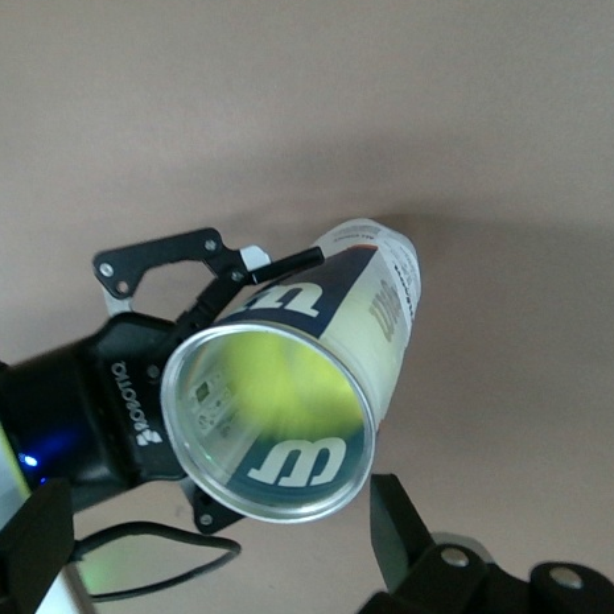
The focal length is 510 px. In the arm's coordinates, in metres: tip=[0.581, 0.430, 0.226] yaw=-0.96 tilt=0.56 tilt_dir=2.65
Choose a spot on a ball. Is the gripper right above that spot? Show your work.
Ball: pixel (279, 378)
Where the gripper would land: (323, 370)
Gap right in the image ≈ -0.020 m
Gap up in the image ≈ -0.008 m
Image right, in the arm's axes = (cos(yaw), sin(yaw)) = (cos(-0.96), sin(-0.96)) = (0.574, -0.819)
Image up, in the arm's axes = (-sin(yaw), cos(yaw)) = (0.819, 0.574)
Move = gap right * image right + gap up * image up = -0.020 * (0.574, -0.819) + (-0.008) * (0.819, 0.574) = (-0.018, 0.012) m
Target = tip + move = (0.581, 0.430) + (-0.018, 0.012) = (0.563, 0.442) m
Distance to move = sqrt((-0.018)^2 + 0.012^2) = 0.022 m
Lined up (within 0.02 m)? 0.022 >= 0.02, so no
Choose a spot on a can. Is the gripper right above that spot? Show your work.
Can: pixel (353, 324)
Where the gripper would land: (323, 370)
Gap right in the image ≈ 0.019 m
Gap up in the image ≈ 0.033 m
Image right, in the arm's axes = (cos(yaw), sin(yaw)) = (cos(-0.96), sin(-0.96)) = (0.574, -0.819)
Image up, in the arm's axes = (-sin(yaw), cos(yaw)) = (0.819, 0.574)
Move = gap right * image right + gap up * image up = 0.019 * (0.574, -0.819) + 0.033 * (0.819, 0.574) = (0.038, 0.003) m
Target = tip + move = (0.581, 0.430) + (0.038, 0.003) = (0.619, 0.433) m
Distance to move = sqrt(0.038^2 + 0.003^2) = 0.038 m
Lined up (within 0.02 m)? 0.038 >= 0.02, so no
